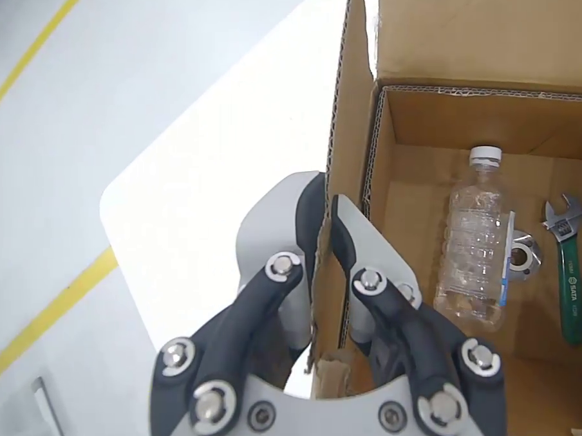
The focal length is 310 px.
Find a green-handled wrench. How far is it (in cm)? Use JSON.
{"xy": [569, 283], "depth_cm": 27.2}
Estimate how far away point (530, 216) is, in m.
0.287
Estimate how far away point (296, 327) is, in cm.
9.4
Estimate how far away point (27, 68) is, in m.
1.707
